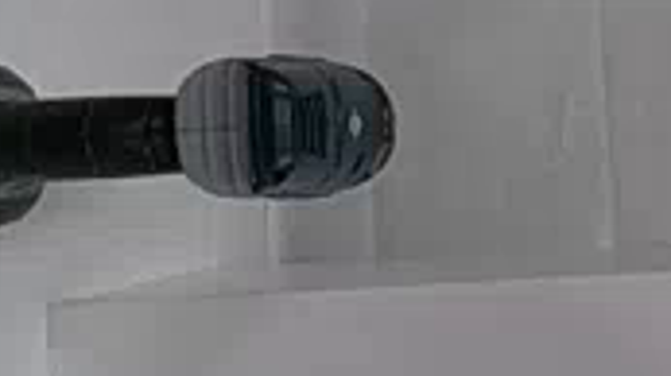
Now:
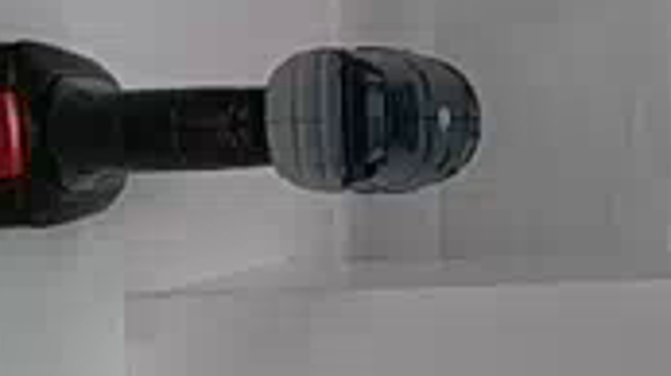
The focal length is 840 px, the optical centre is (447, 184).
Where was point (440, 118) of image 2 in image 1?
[350, 124]
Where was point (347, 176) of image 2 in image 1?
[256, 183]
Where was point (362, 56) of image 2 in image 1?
[270, 65]
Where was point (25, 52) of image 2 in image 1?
out of view
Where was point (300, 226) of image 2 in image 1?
[232, 229]
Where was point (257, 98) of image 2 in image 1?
[169, 107]
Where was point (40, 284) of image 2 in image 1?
out of view
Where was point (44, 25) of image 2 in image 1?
out of view
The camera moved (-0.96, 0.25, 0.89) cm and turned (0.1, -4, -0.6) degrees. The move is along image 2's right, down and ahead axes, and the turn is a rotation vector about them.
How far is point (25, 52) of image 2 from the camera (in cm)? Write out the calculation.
In image 1: out of view, so can't triangulate
Estimated depth ≈ 27.0 cm
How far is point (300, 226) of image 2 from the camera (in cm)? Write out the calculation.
In image 1: (232, 229)
Lens distortion: small
Without the rotation = (232, 229) rotated by (-0.1, 4, 0.6) degrees = (293, 228)
Shift in x = 293 - 300 = -7 px, too small to triangulate
Estimated depth ≈ 78.3 cm
